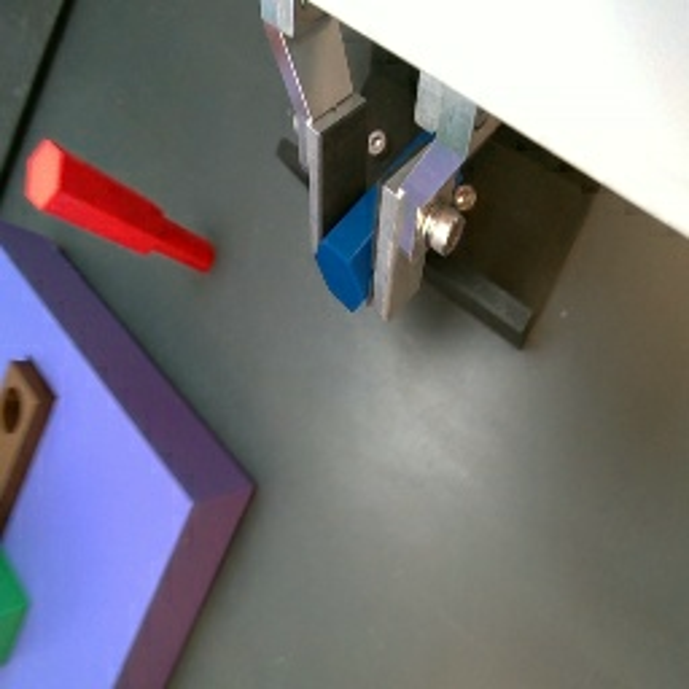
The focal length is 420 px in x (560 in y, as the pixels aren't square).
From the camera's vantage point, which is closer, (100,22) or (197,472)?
(197,472)

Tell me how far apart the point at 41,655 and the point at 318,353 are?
185mm

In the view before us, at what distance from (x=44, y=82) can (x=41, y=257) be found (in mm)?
139

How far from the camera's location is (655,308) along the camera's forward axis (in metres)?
0.172

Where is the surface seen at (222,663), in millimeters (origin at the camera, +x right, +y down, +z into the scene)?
(-65, 134, 237)

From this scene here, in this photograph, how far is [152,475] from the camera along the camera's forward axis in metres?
0.198

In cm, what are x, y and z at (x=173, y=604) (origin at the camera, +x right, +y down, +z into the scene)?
(-8.3, 9.8, 21.3)

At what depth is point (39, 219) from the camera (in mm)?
333

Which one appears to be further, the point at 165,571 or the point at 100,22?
the point at 100,22

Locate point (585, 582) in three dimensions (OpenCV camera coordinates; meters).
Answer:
(0.104, 0.073, 0.173)

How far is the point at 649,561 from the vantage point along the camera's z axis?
166 mm

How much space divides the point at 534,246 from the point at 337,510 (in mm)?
134

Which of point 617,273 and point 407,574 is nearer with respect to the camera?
point 617,273

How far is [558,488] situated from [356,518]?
94mm

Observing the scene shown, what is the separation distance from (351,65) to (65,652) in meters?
0.276

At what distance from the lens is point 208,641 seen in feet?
0.790

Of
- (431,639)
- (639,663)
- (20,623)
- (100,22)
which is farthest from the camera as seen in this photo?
(100,22)

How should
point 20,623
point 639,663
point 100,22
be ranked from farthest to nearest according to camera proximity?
point 100,22 > point 20,623 > point 639,663

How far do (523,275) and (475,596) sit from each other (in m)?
0.110

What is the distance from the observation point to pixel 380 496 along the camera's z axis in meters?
0.210

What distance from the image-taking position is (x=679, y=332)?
16.8 cm

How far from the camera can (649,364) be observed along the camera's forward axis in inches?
6.74

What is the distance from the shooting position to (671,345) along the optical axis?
0.554 ft
